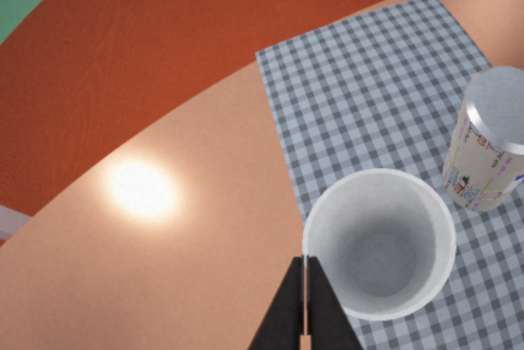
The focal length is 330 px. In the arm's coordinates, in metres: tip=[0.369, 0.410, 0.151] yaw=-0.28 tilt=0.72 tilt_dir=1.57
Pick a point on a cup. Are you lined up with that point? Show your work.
Cup: pixel (382, 242)
Going straight down, the gripper lands at: (337, 285)
Offset right in the image ≈ 0.031 m
Offset up in the image ≈ 0.040 m
Image right, in the arm's axes = (cos(yaw), sin(yaw)) = (cos(-0.28), sin(-0.28)) = (0.961, -0.276)
Image up, in the arm's axes = (-sin(yaw), cos(yaw)) = (0.276, 0.961)
Move = offset right × image right + offset up × image up = 0.031 × (0.961, -0.276) + 0.040 × (0.276, 0.961) = (0.041, 0.030) m
New position = tip + move = (0.369, 0.410) + (0.041, 0.030) = (0.410, 0.440) m
Length of the move = √(0.041² + 0.030²) = 0.051 m
Lined up (within 0.02 m)? 0.051 ≥ 0.02, so no
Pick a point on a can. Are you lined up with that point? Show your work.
Can: pixel (498, 136)
Going straight down, the gripper lands at: (337, 285)
Offset right in the image ≈ 0.106 m
Offset up in the image ≈ 0.070 m
Image right, in the arm's axes = (cos(yaw), sin(yaw)) = (cos(-0.28), sin(-0.28)) = (0.961, -0.276)
Image up, in the arm's axes = (-sin(yaw), cos(yaw)) = (0.276, 0.961)
Move = offset right × image right + offset up × image up = 0.106 × (0.961, -0.276) + 0.070 × (0.276, 0.961) = (0.121, 0.038) m
New position = tip + move = (0.369, 0.410) + (0.121, 0.038) = (0.490, 0.448) m
Length of the move = √(0.121² + 0.038²) = 0.127 m
Lined up (within 0.02 m)? 0.127 ≥ 0.02, so no
